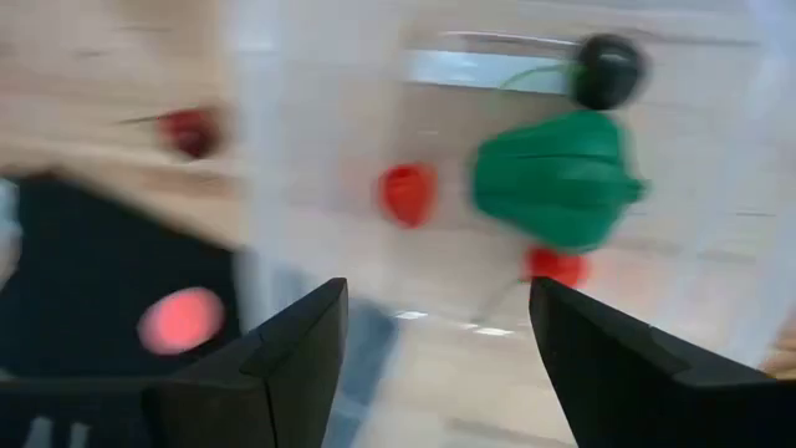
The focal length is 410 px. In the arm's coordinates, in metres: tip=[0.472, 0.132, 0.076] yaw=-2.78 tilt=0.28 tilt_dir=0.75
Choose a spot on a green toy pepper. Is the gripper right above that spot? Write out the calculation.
Green toy pepper: pixel (554, 182)
Where the gripper would land: (475, 189)
Offset right in the picture ≈ 0.027 m
Offset up in the picture ≈ 0.021 m
Picture right, in the arm's axes = (cos(yaw), sin(yaw)) = (cos(-2.78), sin(-2.78)) = (-0.935, -0.354)
Picture up, in the arm's axes = (-sin(yaw), cos(yaw)) = (0.354, -0.935)
Move = offset right × picture right + offset up × picture up = 0.027 × (-0.935, -0.354) + 0.021 × (0.354, -0.935) = (-0.018, -0.029) m
Goal = tip + move = (0.472, 0.132) + (-0.018, -0.029) = (0.454, 0.103) m
Length of the move = √((-0.018)² + (-0.029)²) = 0.034 m
Lined up (within 0.02 m)? 0.034 ≥ 0.02, so no
